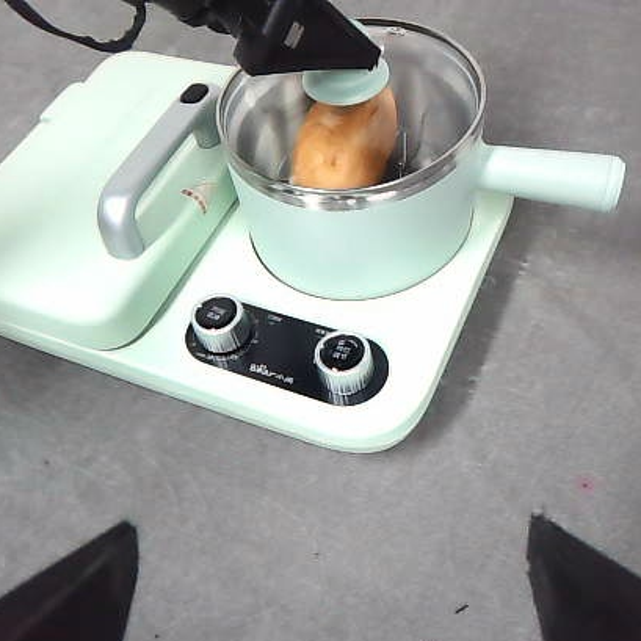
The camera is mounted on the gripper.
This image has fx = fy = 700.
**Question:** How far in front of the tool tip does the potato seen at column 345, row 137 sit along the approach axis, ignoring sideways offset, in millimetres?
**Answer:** 342 mm.

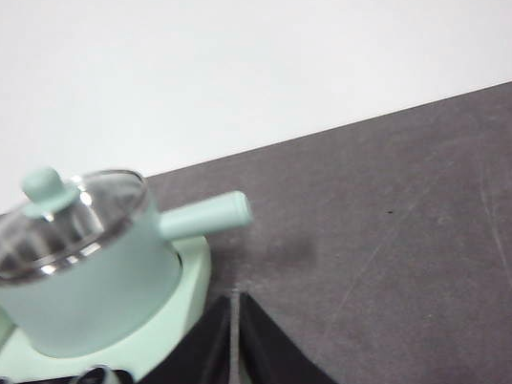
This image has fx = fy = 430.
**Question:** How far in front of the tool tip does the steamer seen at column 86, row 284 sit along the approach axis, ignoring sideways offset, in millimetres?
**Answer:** 182 mm.

